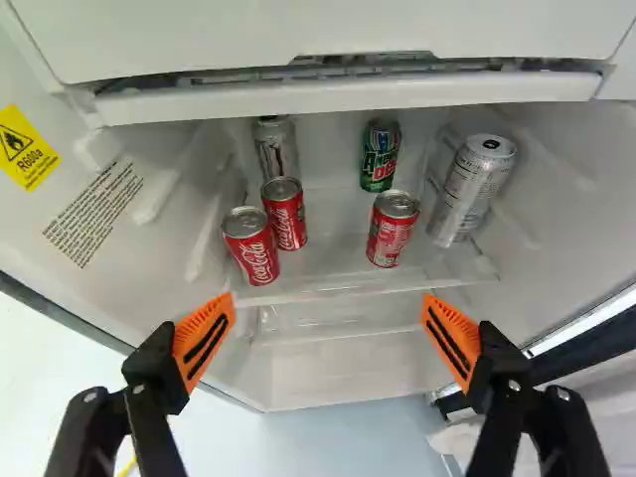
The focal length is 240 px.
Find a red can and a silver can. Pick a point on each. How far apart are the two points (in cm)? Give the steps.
Red can: at (248, 236), depth ~ 26.6 cm
Silver can: at (487, 156), depth ~ 26.7 cm
Difference across the image ~ 28.4 cm
Depth difference = 26.7 - 26.6 = 0.1 cm
Straight-line distance = sqrt(difference across the image**2 + depth difference**2) = sqrt(28.4**2 + 0.1**2) = 28.4 cm
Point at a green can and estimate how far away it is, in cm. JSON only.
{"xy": [383, 134], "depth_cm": 38.3}
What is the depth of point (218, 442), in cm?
53.0
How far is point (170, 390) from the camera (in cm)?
11.0
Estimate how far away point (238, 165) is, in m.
0.440
